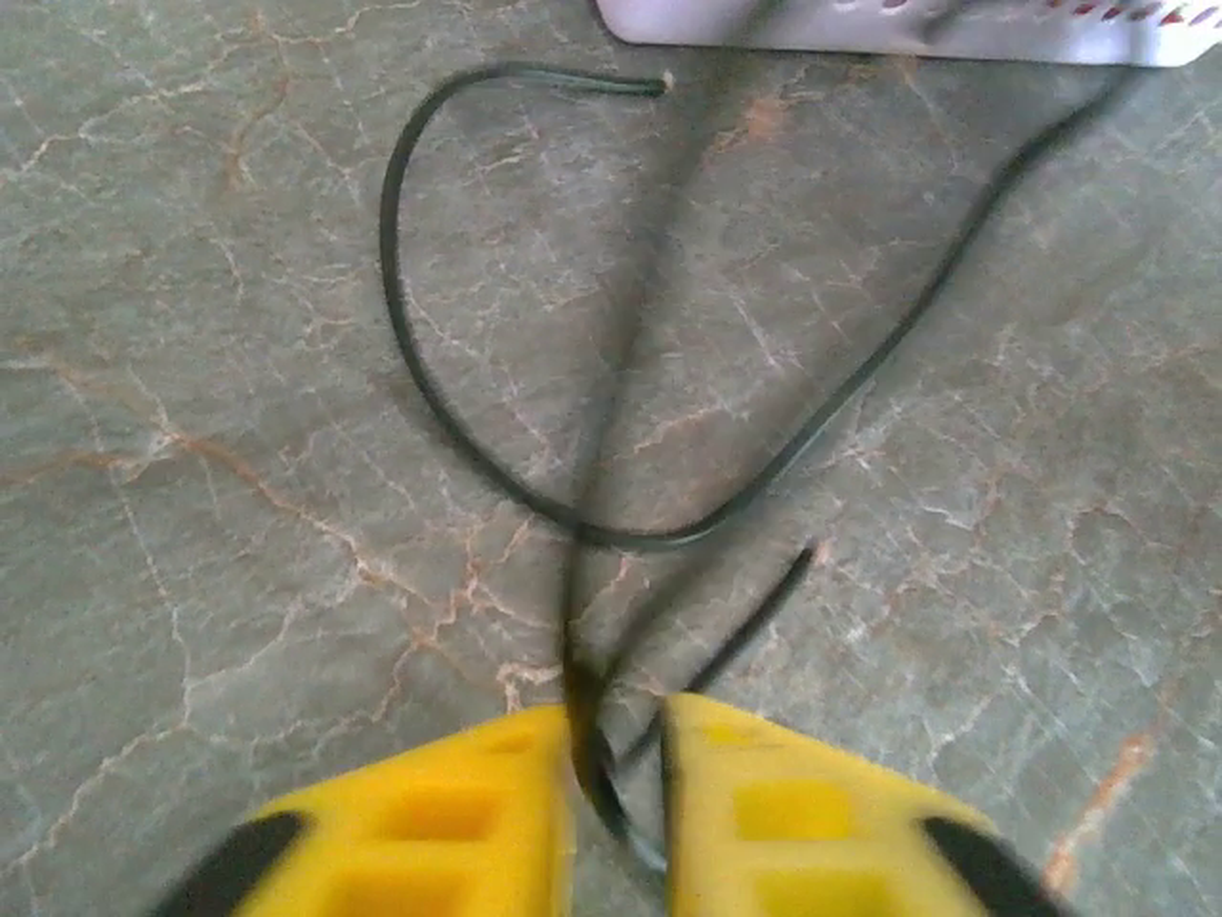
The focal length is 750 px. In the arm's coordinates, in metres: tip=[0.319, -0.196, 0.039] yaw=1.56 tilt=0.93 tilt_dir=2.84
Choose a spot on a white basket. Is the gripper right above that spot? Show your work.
White basket: at (995, 29)
Spot straight below the gripper: (549, 751)
Error right in the image ≈ 0.121 m
Error up in the image ≈ 0.194 m
Image right, in the arm's axes = (cos(yaw), sin(yaw)) = (cos(1.56), sin(1.56)) = (0.011, 1.000)
Image up, in the arm's axes = (-sin(yaw), cos(yaw)) = (-1.000, 0.011)
Move = error right × image right + error up × image up = 0.121 × (0.011, 1.000) + 0.194 × (-1.000, 0.011) = (-0.193, 0.123) m
New position = tip + move = (0.319, -0.196) + (-0.193, 0.123) = (0.126, -0.073) m
Length of the move = √((-0.193)² + 0.123²) = 0.229 m
Lined up (within 0.02 m)? 0.229 ≥ 0.02, so no
